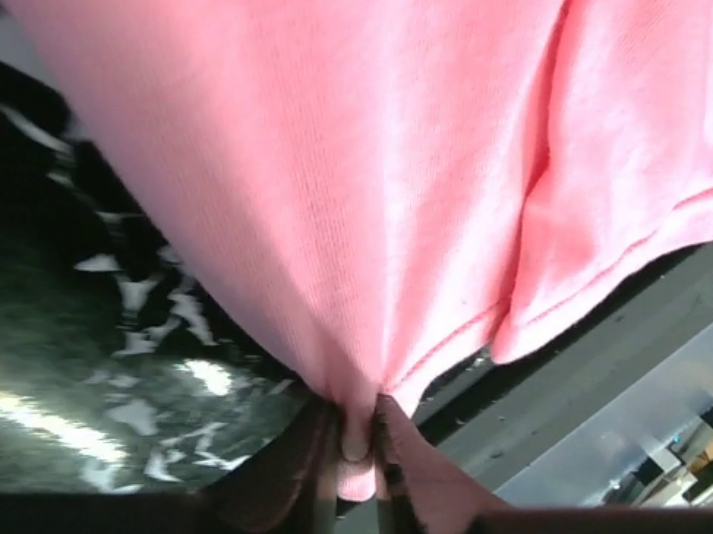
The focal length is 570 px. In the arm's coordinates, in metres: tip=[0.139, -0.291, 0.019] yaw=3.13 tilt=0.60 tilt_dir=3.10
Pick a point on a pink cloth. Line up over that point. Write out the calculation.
Pink cloth: at (407, 170)
Going straight down, the gripper lands at: (338, 381)
Error right in the image: about 0.016 m
Error up in the image: about 0.061 m
Image right, in the arm's axes = (cos(yaw), sin(yaw)) = (cos(3.13), sin(3.13)) = (-1.000, 0.012)
Image up, in the arm's axes = (-sin(yaw), cos(yaw)) = (-0.012, -1.000)
Move = error right * image right + error up * image up = 0.016 * (-1.000, 0.012) + 0.061 * (-0.012, -1.000) = (-0.017, -0.061) m
New position = tip + move = (0.139, -0.291) + (-0.017, -0.061) = (0.122, -0.352) m
Distance to move = sqrt((-0.017)^2 + (-0.061)^2) = 0.063 m
Lined up before the move (within 0.02 m)? 0.063 >= 0.02, so no
